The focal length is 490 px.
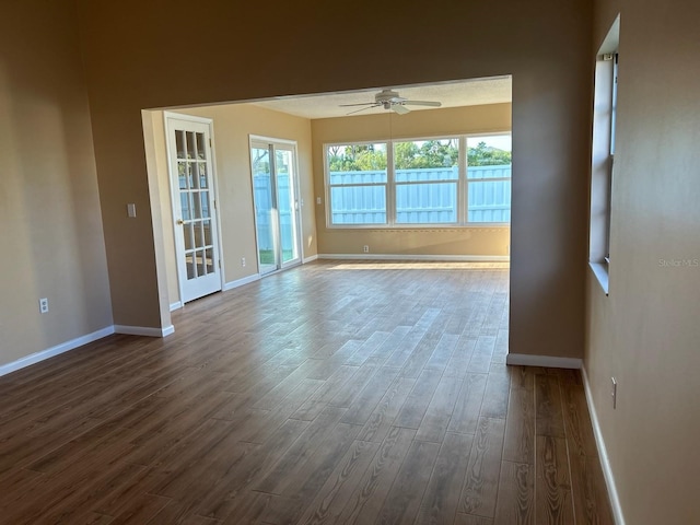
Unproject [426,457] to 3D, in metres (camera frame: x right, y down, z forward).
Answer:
(0.38, 0.98, 2.47)

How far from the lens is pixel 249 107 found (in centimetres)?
714

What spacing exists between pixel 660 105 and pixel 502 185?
699 centimetres

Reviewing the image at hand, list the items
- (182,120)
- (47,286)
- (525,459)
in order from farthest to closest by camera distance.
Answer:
(182,120) > (47,286) > (525,459)

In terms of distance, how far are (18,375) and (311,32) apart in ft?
11.5

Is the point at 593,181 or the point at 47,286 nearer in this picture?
the point at 593,181

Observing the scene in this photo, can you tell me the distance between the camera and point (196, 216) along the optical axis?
6.18m

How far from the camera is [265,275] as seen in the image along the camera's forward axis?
7695mm

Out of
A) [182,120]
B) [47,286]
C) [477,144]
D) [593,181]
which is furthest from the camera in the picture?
[477,144]

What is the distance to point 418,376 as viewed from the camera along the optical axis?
3.48 metres

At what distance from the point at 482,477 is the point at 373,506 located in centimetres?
55

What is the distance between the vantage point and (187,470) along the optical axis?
243 cm

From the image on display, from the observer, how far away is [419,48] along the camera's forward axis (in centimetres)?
356

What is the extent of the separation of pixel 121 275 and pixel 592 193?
415 centimetres

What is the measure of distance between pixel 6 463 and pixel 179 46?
3.35 metres

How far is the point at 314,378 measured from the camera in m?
3.52

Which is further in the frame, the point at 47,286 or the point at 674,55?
the point at 47,286

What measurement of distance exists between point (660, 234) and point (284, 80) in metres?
3.19

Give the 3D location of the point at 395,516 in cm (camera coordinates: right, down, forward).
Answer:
(19, 106, 204)

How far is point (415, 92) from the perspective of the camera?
6.78m

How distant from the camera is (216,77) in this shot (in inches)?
163

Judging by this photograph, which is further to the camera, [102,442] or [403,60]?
[403,60]

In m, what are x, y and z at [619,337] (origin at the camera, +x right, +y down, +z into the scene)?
(1.12, 0.31, 2.04)
